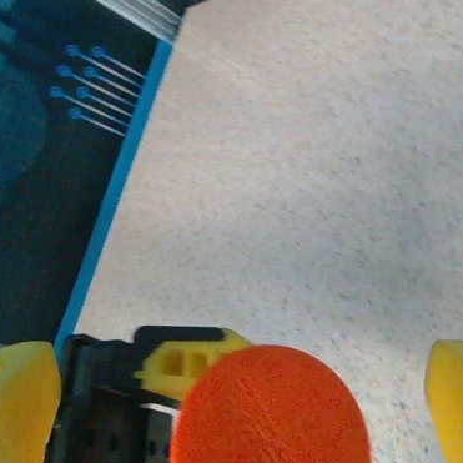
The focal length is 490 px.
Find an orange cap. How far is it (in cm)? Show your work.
Pixel: (270, 421)
Opposite edges: (180, 412), (361, 412)
Size in the image = 361 - 180 = 181 px
Real size: about 4.7 cm
Distance = focal length * real size / size in the image = 490 * 4.7 / 181 = 12.7 cm
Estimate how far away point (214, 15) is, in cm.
73.7
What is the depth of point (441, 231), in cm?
35.3
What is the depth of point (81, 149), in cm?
79.9
